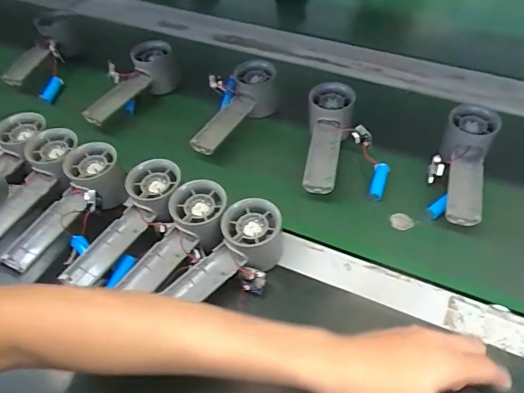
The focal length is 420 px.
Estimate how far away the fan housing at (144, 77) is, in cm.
59.8
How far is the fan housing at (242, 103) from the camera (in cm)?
55.3
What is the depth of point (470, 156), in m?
0.449
